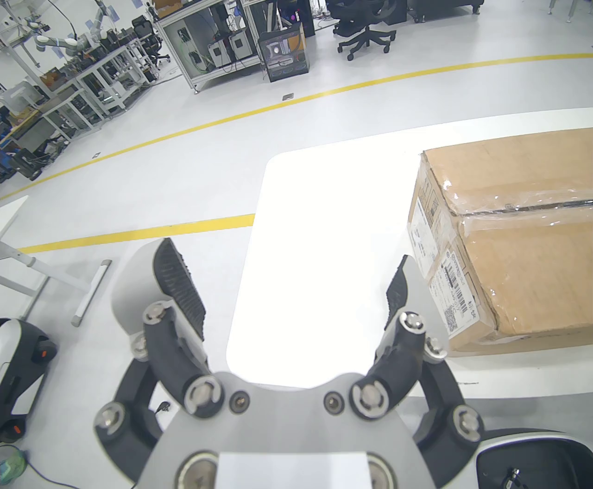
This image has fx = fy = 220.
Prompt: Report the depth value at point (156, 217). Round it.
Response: 152 centimetres.

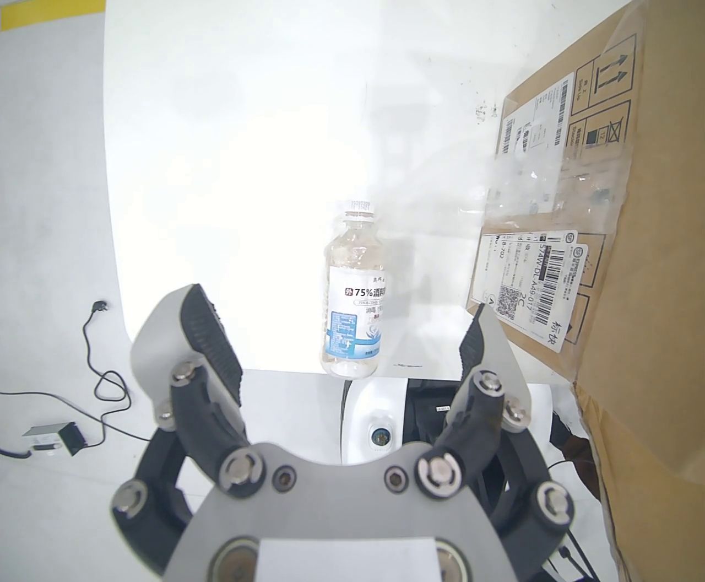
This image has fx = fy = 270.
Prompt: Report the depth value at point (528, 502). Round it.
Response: 6 centimetres.

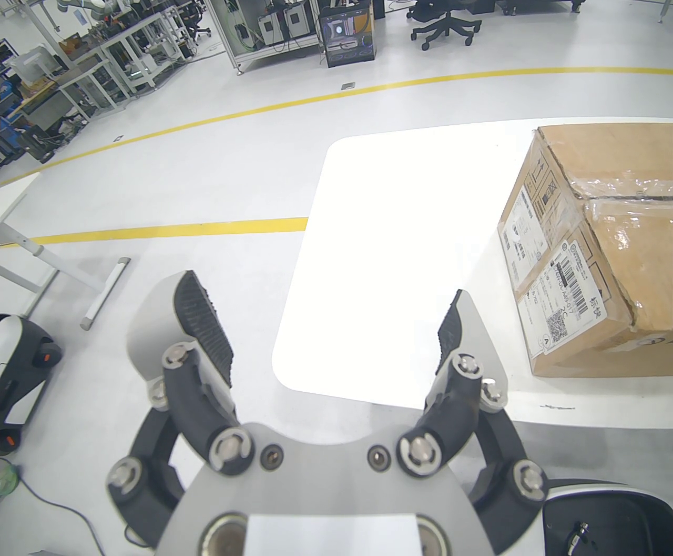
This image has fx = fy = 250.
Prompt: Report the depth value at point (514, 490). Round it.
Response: 6 centimetres.

